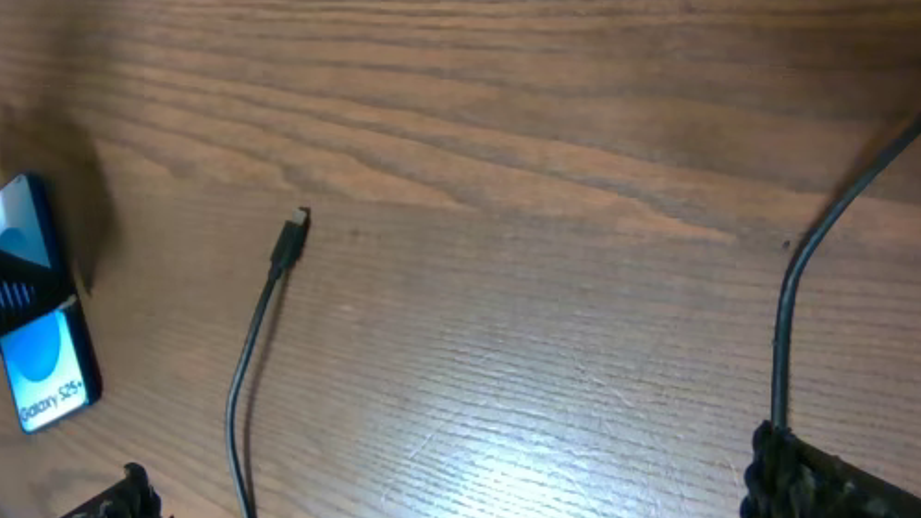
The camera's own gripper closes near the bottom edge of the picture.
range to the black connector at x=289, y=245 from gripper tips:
22 cm
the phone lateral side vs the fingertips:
left
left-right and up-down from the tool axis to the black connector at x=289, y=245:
left by 7 cm, down by 3 cm
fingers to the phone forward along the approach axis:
24 cm
